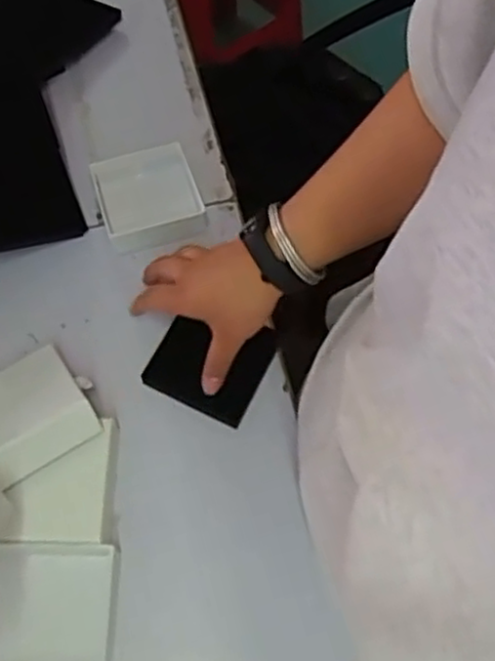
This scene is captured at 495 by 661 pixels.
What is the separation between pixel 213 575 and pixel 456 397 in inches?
14.19

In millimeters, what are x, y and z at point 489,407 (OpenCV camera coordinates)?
(71, 21, 223)

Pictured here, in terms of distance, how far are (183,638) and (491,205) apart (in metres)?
0.403

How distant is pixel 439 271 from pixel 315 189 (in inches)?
10.02

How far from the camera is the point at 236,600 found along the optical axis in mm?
540

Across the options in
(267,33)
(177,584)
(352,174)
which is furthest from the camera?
(267,33)

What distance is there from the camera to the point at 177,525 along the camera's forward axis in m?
0.557

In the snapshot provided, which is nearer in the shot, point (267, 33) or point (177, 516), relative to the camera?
point (177, 516)

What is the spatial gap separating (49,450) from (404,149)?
1.026ft

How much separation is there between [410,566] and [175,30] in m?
0.681

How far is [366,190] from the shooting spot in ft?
1.540

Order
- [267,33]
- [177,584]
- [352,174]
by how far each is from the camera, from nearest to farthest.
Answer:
[352,174]
[177,584]
[267,33]

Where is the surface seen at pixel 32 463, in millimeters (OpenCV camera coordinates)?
(-149, 89, 492)

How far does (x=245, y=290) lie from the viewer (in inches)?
20.54

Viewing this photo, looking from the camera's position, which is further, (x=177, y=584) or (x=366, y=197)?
(x=177, y=584)

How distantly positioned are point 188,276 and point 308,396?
0.123 m

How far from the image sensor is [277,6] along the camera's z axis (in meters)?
1.724

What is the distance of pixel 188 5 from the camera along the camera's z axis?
1436 mm

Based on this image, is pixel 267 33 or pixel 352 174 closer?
pixel 352 174

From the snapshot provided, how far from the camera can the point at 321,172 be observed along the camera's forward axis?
0.472 m

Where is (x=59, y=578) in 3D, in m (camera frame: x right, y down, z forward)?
(-0.131, 0.168, 0.502)

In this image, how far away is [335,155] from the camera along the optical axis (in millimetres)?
464

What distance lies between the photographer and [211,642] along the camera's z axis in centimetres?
51.5
